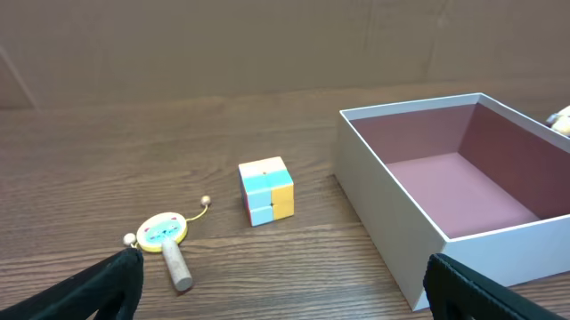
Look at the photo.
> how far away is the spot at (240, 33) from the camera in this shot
Maybe 52.8cm.
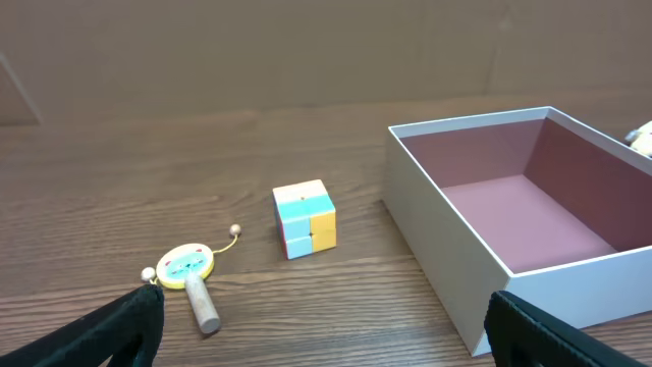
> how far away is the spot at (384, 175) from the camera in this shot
Maybe 35.6cm.
